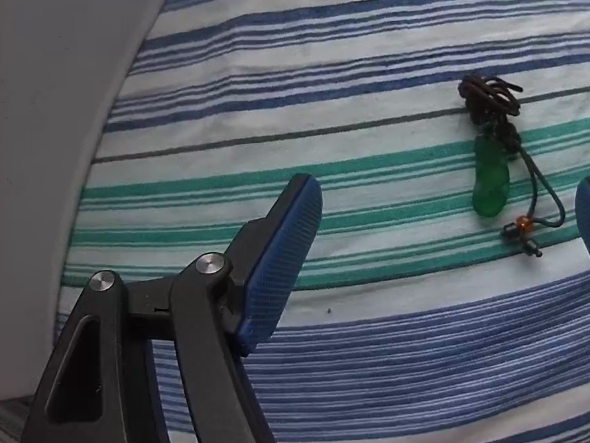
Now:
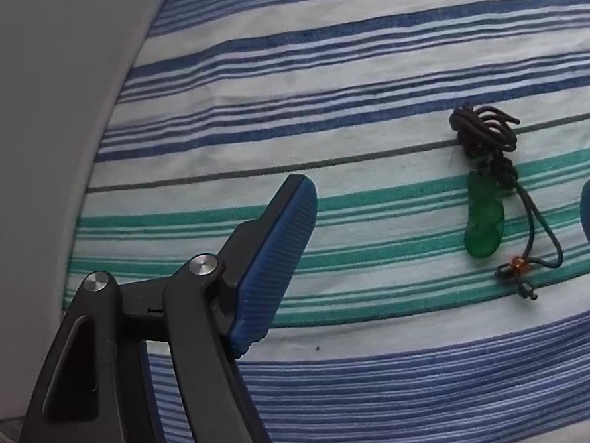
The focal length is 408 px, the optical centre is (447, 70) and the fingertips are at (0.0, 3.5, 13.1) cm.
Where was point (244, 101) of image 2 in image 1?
[260, 71]
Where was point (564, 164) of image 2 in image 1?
[562, 132]
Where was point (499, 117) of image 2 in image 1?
[504, 86]
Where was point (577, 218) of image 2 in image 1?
[574, 188]
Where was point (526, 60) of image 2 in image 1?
[525, 38]
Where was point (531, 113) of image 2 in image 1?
[532, 85]
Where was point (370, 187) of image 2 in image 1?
[382, 151]
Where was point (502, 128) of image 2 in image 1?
[507, 95]
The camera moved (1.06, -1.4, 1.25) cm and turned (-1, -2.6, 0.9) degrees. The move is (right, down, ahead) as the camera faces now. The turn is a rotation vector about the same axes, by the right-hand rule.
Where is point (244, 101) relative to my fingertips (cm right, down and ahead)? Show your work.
Same point in image 1: (260, 71)
Lens distortion: too large to triangulate
Depth by eye ≈ 15.4 cm
Right of the camera ≈ -8.4 cm
Down from the camera ≈ 1.3 cm
Offset = (right, down, depth) - fingertips = (-8.4, 1.3, 15.4) - (0.0, 3.5, 13.1) = (-8.4, -2.2, 2.3) cm
Is that point where the fingertips would close? no
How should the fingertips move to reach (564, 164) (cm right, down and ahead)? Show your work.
Same point in image 1: (562, 132)
Lens distortion: small
With the camera's turn undone = (562, 132) rotated by (1, 2.6, -0.9) degrees = (583, 124)
Shift in y = 124 - 164 = -40 px
Pixels from centre = 124 - 70 = 54 px
Depth = (focal length * move down - pixels from centre * move ahead) / shift = (408 * (-1.4) - 54 * 1.25) / (-40) = (-571.2 - 67.5) / (-40) = -638.7 / (-40) = 16.0 cm
Right of the camera ≈ 4.8 cm
Down from the camera ≈ 3.8 cm
Offset = (right, down, depth) - fingertips = (4.8, 3.8, 16.0) - (0.0, 3.5, 13.1) = (4.8, 0.3, 2.9) cm
Is that point where the fingertips would close? no
